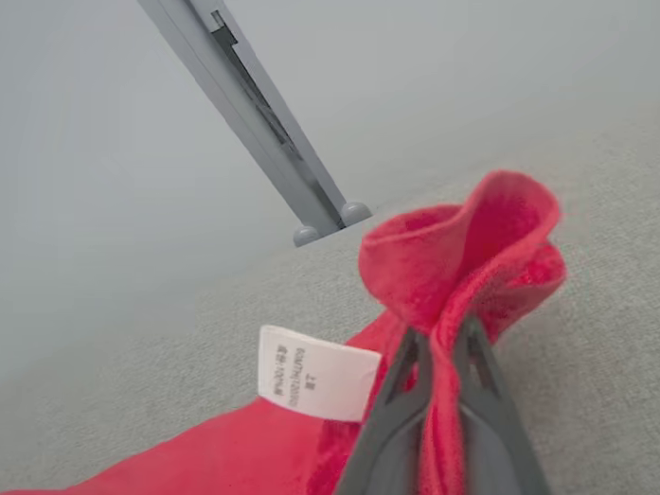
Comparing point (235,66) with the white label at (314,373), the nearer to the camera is the white label at (314,373).
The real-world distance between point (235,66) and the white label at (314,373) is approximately 509 mm.
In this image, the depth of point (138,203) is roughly 658 mm.
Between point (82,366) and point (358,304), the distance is 250 mm.
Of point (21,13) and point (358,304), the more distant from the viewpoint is point (21,13).
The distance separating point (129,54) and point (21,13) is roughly 102 mm.
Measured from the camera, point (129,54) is 564 mm away.
